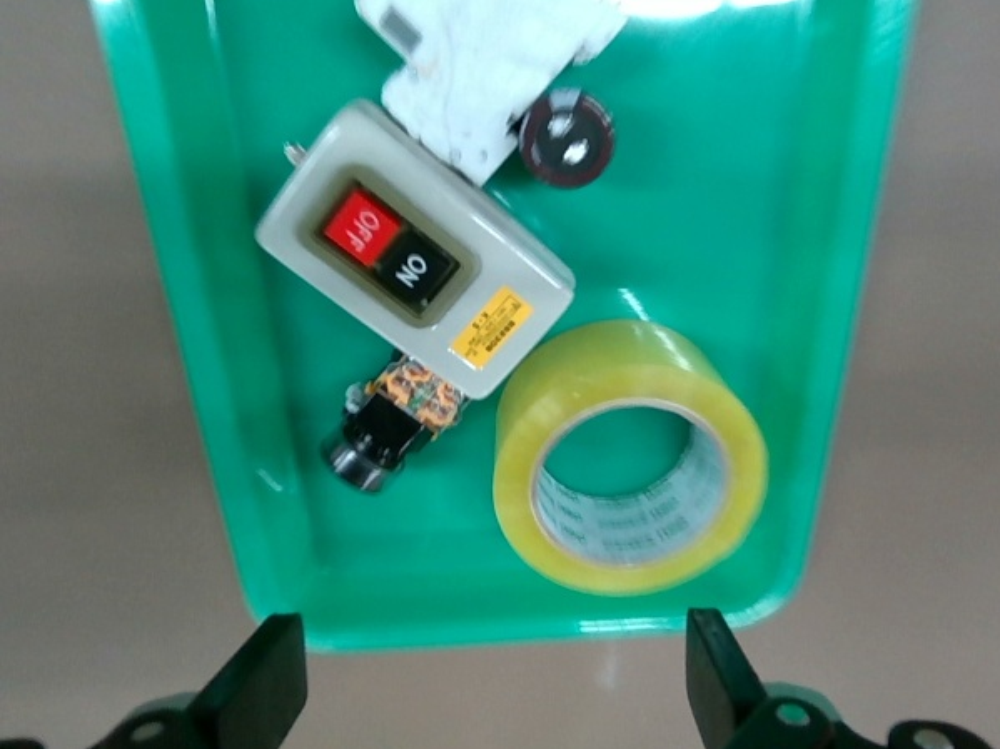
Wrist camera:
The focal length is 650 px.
(1) Find the gripper-frame vertical offset from the pointing axis to the green tray located at (833, 306). (Unit: millimeters)
Solution: Up: 83mm
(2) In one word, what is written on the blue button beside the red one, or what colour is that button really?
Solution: Black
(3) Is the tape located at (631, 461) inside 300mm of the manipulator's finger tips? Yes or no?
Solution: Yes
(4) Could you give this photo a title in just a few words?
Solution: Switch Box and Tape in a Tray
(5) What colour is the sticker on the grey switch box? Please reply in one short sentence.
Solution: The sticker is yellow-orange.
